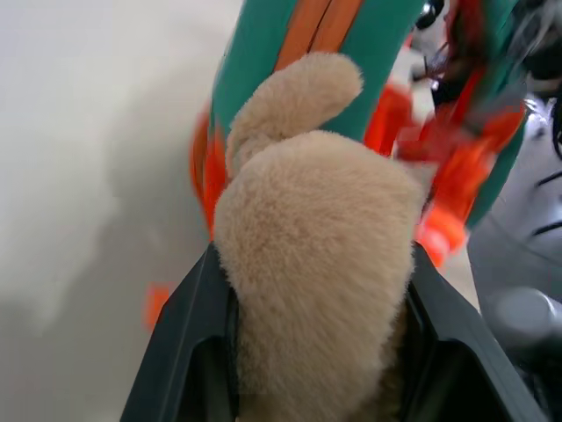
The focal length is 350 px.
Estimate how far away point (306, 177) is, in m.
0.066
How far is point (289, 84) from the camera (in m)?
0.093
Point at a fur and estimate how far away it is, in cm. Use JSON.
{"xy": [316, 264], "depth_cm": 6.1}
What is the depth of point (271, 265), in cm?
6.3
